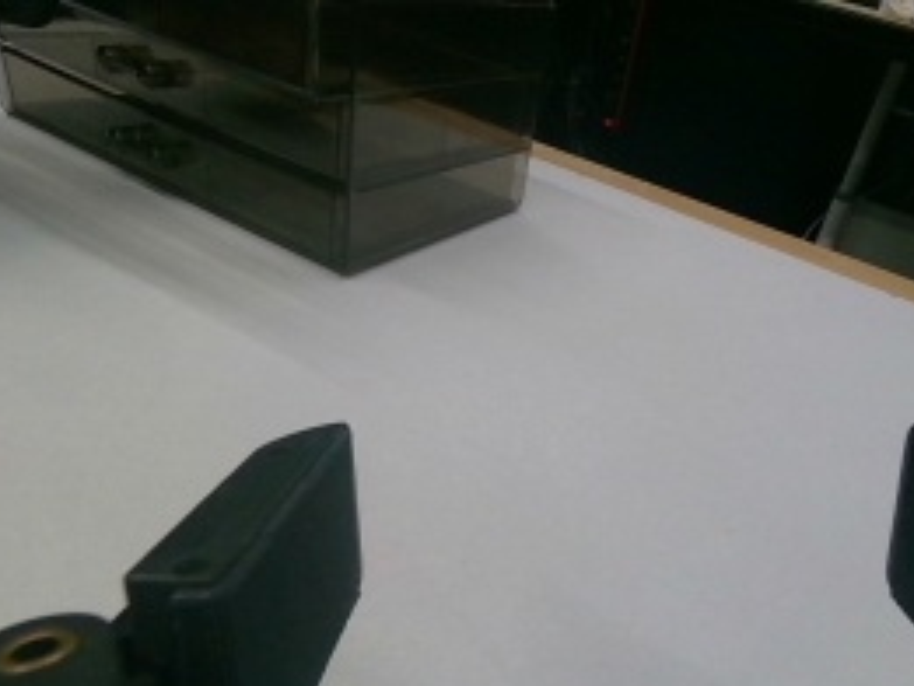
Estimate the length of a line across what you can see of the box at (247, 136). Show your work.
Actual span: about 23.0 cm
Opposite edges: (57, 136), (530, 136)
Span in pixels = 530 - 57 = 473 px
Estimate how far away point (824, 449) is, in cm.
27.2
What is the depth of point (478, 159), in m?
0.355
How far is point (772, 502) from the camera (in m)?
0.241
